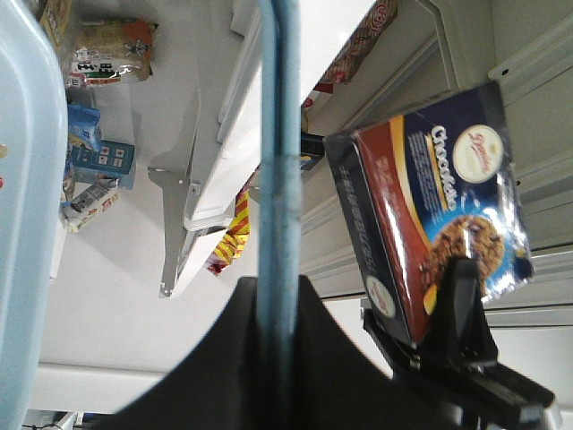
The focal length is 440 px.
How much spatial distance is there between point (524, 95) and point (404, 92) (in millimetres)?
269

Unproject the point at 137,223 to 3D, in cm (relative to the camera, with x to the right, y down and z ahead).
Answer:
(-43.9, 8.9, 139.2)

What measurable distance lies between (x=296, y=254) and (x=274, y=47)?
0.143 feet

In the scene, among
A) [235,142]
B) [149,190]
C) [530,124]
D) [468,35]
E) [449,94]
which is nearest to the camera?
[235,142]

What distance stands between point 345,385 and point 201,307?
135.5cm

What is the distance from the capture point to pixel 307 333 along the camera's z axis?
0.088m

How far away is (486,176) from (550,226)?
0.128m

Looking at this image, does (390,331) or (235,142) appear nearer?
(235,142)

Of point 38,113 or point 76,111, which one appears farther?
point 76,111

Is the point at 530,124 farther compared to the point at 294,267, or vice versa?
the point at 530,124

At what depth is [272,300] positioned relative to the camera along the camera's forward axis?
0.295 ft

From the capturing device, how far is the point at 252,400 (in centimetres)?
6.8

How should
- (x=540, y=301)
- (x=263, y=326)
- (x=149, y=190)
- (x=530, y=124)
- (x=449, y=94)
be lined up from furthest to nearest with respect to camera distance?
(x=149, y=190), (x=540, y=301), (x=530, y=124), (x=449, y=94), (x=263, y=326)

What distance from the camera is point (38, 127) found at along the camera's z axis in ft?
0.790

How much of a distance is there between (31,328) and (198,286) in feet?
3.768

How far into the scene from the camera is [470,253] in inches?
13.18

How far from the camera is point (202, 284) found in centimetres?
138.5

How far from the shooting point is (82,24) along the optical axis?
2.221ft

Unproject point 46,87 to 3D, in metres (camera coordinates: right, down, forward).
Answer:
(-0.123, -0.058, 0.237)

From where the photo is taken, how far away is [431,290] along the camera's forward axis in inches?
12.78

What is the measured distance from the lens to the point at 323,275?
93.1 centimetres

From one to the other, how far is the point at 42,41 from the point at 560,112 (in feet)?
1.413

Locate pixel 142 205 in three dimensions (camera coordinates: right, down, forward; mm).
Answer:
(-428, 33, 1410)
